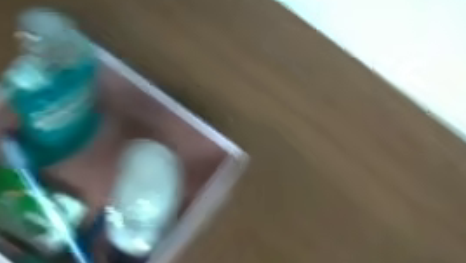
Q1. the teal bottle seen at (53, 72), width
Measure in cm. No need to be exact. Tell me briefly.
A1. The teal bottle seen at (53, 72) is roughly 7 centimeters across.

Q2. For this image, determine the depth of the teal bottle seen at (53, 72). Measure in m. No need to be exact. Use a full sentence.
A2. In camera coordinates, the teal bottle seen at (53, 72) has a depth of 0.45 meters.

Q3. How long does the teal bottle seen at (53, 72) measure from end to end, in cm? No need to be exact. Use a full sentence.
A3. The physical length of the teal bottle seen at (53, 72) comes to roughly 13 centimeters.

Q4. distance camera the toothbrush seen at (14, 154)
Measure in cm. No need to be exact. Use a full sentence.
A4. In camera coordinates, the toothbrush seen at (14, 154) has a depth of 50 centimeters.

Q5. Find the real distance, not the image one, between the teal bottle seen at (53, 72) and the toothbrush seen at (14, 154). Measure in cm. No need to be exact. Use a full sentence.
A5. The distance from the teal bottle seen at (53, 72) to the toothbrush seen at (14, 154) is 9 centimeters.

